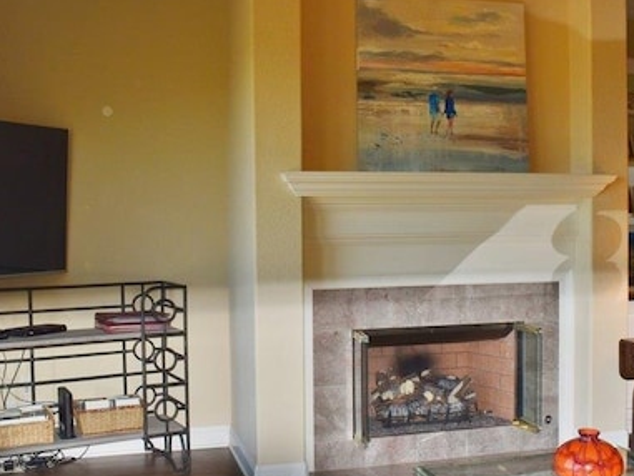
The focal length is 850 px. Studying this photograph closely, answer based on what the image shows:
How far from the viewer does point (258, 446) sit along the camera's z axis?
4.07 metres

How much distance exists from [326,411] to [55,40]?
238 centimetres

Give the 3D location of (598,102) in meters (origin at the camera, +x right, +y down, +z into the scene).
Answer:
(1.51, -0.73, 4.50)

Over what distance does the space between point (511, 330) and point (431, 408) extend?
0.62 meters

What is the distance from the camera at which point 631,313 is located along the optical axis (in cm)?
472

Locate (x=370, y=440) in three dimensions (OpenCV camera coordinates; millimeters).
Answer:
(277, 1048, 4398)

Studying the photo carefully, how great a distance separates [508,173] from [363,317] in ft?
3.43

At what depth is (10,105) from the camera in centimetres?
447

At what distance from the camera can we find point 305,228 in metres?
4.19

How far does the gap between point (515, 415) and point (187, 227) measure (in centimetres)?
208

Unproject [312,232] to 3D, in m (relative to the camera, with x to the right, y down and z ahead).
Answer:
(-0.02, -0.03, 4.21)

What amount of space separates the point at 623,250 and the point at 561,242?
34 centimetres

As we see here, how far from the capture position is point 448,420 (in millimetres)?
4627

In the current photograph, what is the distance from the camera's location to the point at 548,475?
2.85 metres

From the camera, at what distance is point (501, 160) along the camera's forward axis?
450 centimetres

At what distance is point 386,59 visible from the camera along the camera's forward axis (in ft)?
14.3

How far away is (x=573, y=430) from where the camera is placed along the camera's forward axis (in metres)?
4.57

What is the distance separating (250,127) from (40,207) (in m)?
1.17
